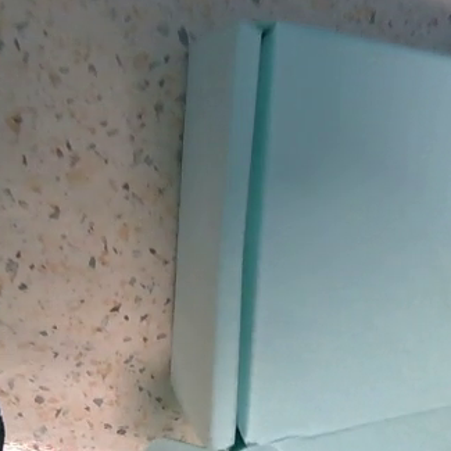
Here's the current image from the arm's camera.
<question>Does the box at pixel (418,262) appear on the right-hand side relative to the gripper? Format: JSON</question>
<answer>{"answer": true}</answer>
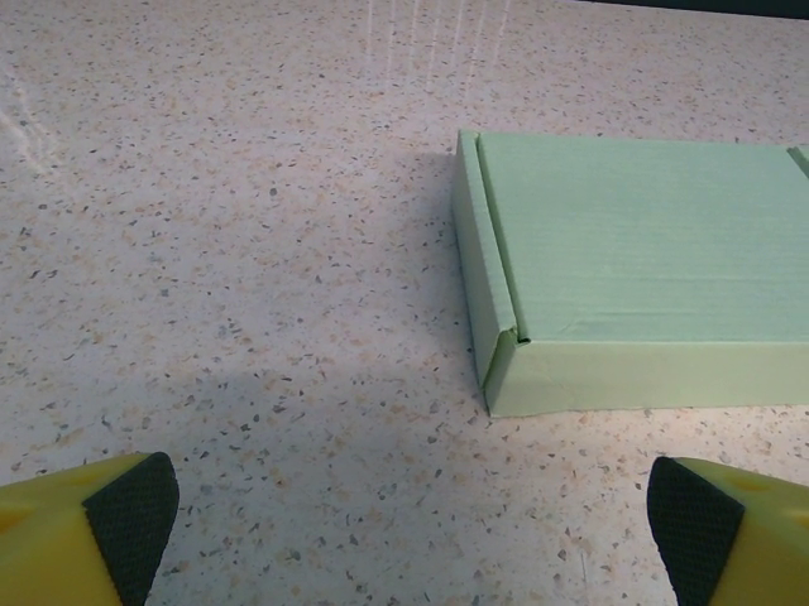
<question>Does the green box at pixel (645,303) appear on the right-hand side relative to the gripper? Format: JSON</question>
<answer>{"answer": true}</answer>
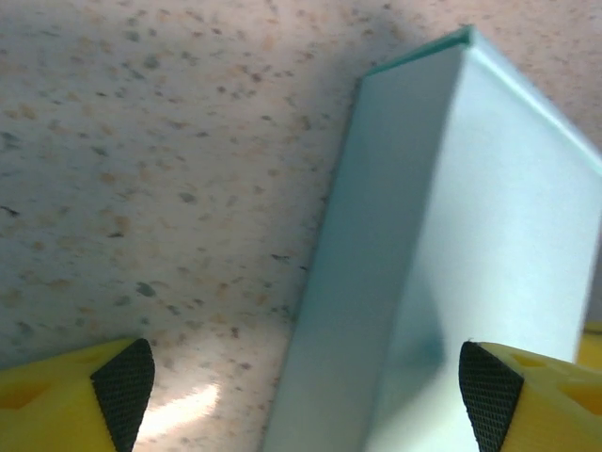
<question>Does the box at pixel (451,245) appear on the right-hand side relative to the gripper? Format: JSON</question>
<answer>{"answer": true}</answer>
